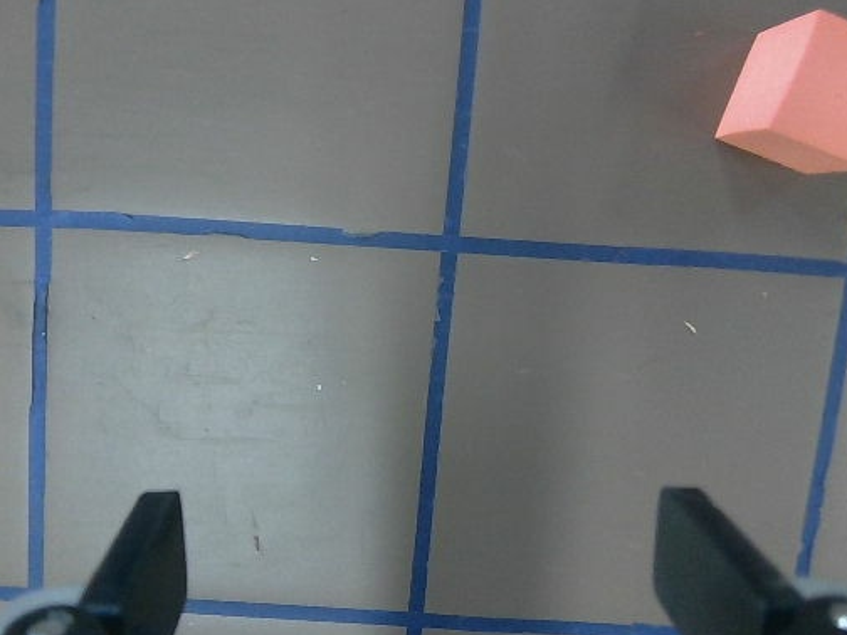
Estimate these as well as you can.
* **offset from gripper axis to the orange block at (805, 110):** right by 0.205 m and up by 0.092 m
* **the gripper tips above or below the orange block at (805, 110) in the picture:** below
